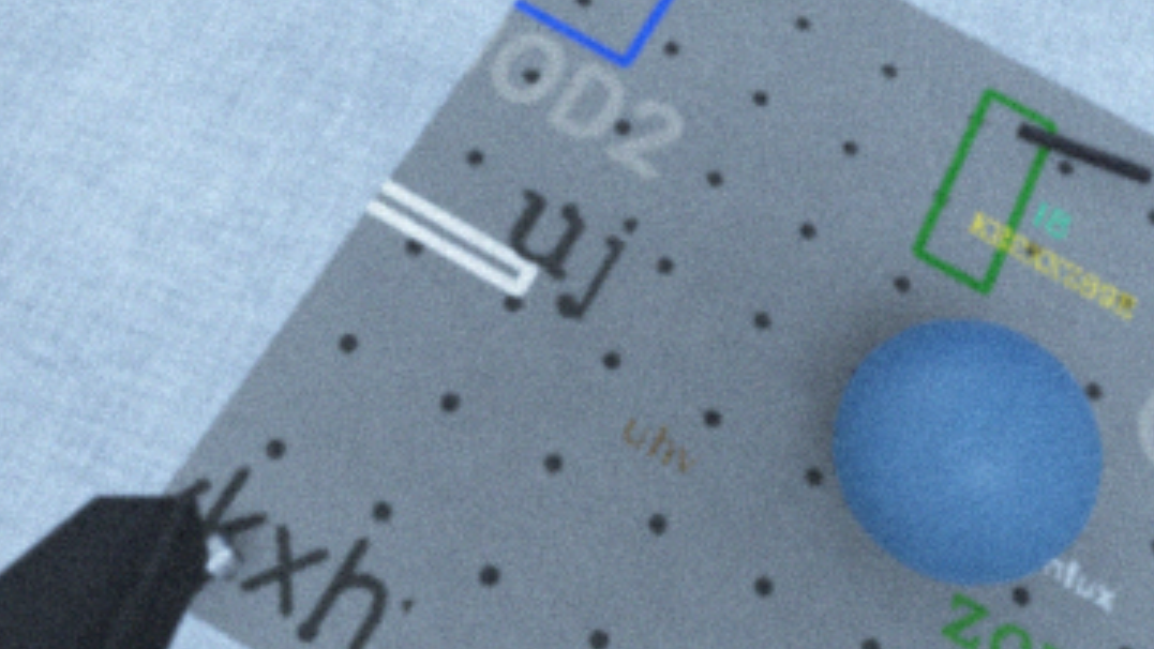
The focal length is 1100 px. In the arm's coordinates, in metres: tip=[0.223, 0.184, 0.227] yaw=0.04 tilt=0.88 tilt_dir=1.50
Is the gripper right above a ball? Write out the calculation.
Ball: pixel (969, 451)
Going straight down, the gripper lands at: (597, 585)
Offset right in the picture ≈ 0.067 m
Offset up in the picture ≈ 0.024 m
Picture right, in the arm's axes = (cos(yaw), sin(yaw)) = (cos(0.04), sin(0.04)) = (0.999, 0.040)
Picture up, in the arm's axes = (-sin(yaw), cos(yaw)) = (-0.040, 0.999)
Move = offset right * picture right + offset up * picture up = 0.067 * (0.999, 0.040) + 0.024 * (-0.040, 0.999) = (0.066, 0.027) m
Goal = tip + move = (0.223, 0.184) + (0.066, 0.027) = (0.289, 0.211) m
Distance to move = sqrt(0.066^2 + 0.027^2) = 0.071 m
Lined up (within 0.02 m)? 0.071 >= 0.02, so no
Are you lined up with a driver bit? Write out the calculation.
Driver bit: pixel (1084, 152)
Going straight down, the gripper lands at: (597, 585)
Offset right in the picture ≈ 0.132 m
Offset up in the picture ≈ 0.114 m
Picture right, in the arm's axes = (cos(yaw), sin(yaw)) = (cos(0.04), sin(0.04)) = (0.999, 0.040)
Picture up, in the arm's axes = (-sin(yaw), cos(yaw)) = (-0.040, 0.999)
Move = offset right * picture right + offset up * picture up = 0.132 * (0.999, 0.040) + 0.114 * (-0.040, 0.999) = (0.127, 0.119) m
Goal = tip + move = (0.223, 0.184) + (0.127, 0.119) = (0.350, 0.303) m
Distance to move = sqrt(0.127^2 + 0.119^2) = 0.174 m
Lined up (within 0.02 m)? 0.174 >= 0.02, so no
